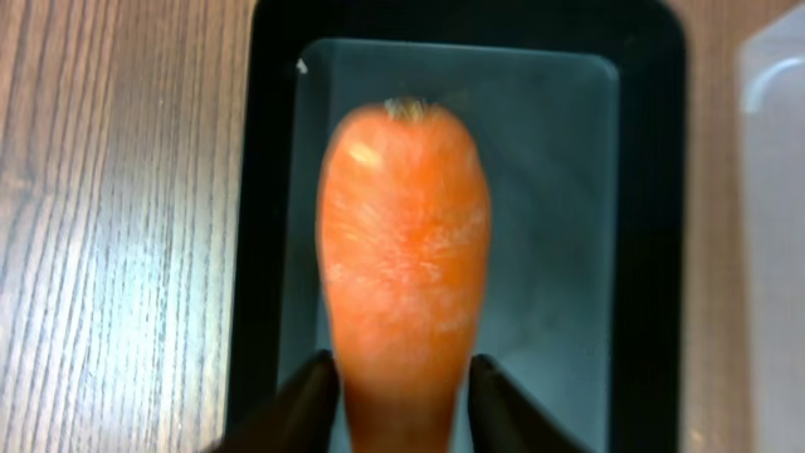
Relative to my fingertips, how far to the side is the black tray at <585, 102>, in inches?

3.7 inches right

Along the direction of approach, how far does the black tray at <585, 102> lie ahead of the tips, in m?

0.146 metres

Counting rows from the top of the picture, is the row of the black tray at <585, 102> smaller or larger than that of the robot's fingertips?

smaller

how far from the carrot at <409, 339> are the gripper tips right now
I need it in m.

0.013 metres

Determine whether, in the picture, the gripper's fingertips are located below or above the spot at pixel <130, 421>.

above

